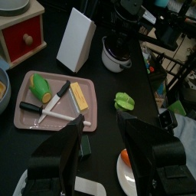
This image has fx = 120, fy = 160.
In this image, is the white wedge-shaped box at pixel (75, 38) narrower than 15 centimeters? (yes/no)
yes
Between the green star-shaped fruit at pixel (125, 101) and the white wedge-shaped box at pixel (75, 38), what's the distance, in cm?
23.4 centimeters
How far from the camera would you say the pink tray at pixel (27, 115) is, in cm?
33.4 centimeters
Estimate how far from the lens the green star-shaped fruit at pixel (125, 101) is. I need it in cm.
41.5 centimeters
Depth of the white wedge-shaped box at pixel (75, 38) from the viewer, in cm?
40.5 centimeters
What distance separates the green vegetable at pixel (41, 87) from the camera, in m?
0.342 meters
